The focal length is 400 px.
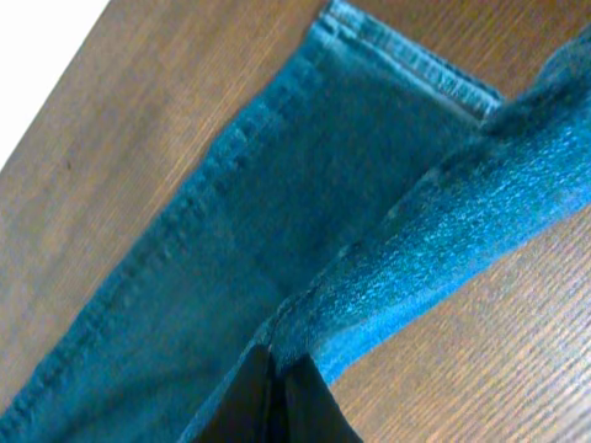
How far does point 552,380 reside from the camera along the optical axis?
0.19 m

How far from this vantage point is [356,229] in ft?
0.72

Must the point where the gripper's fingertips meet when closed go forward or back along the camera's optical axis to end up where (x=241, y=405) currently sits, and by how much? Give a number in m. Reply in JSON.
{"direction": "back", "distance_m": 0.031}

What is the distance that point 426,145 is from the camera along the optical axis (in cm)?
21.2

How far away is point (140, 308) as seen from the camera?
0.26 m

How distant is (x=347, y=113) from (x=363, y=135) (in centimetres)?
1.6

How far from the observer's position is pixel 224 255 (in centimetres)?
24.3

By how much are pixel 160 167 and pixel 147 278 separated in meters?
0.07

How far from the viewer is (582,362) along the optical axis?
187 mm

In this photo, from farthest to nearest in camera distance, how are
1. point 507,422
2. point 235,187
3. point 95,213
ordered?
point 95,213, point 235,187, point 507,422

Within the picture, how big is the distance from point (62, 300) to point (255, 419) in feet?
0.91

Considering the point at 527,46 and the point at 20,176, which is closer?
the point at 527,46

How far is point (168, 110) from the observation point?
26.6 cm

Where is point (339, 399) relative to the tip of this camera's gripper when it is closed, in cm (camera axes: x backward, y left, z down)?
(-12.3, -2.8, 6.2)

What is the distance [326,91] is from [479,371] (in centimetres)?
16.9

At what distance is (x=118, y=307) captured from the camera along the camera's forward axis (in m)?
0.26

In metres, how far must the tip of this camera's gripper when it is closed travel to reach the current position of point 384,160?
0.15

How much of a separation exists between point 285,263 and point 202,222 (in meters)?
0.06

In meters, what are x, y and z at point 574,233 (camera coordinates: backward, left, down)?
(-0.192, -0.130, 0.005)

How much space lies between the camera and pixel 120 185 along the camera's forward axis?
0.898 feet

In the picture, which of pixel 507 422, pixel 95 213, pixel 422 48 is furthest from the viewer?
pixel 95 213

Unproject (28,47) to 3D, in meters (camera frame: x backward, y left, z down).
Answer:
(-0.277, 0.193, -0.126)

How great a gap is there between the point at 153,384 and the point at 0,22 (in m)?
0.26

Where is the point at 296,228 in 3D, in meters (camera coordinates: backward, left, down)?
(-0.231, 0.000, 0.004)

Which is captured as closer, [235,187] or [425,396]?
[425,396]

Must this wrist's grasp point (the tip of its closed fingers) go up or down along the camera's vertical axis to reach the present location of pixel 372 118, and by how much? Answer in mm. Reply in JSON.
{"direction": "up", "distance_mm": 91}

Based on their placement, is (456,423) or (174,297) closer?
(456,423)
